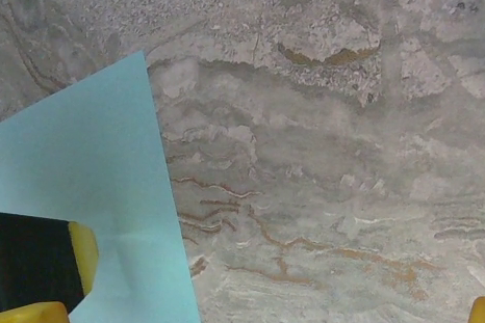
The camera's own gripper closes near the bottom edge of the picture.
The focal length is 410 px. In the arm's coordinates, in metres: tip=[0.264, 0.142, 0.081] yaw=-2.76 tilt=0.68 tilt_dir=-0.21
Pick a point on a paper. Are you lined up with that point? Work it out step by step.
Paper: at (103, 187)
Where the gripper would land if it went straight down: (371, 249)
Error right in the picture: about -0.154 m
Error up in the picture: about 0.014 m
Picture right, in the arm's axes = (cos(yaw), sin(yaw)) = (cos(-2.76), sin(-2.76)) = (-0.928, -0.372)
Picture up, in the arm's axes = (-sin(yaw), cos(yaw)) = (0.372, -0.928)
Move = error right * picture right + error up * picture up = -0.154 * (-0.928, -0.372) + 0.014 * (0.372, -0.928) = (0.148, 0.044) m
New position = tip + move = (0.264, 0.142) + (0.148, 0.044) = (0.412, 0.186) m
Distance to move = sqrt(0.148^2 + 0.044^2) = 0.154 m
Lined up (within 0.02 m)? 0.154 >= 0.02, so no
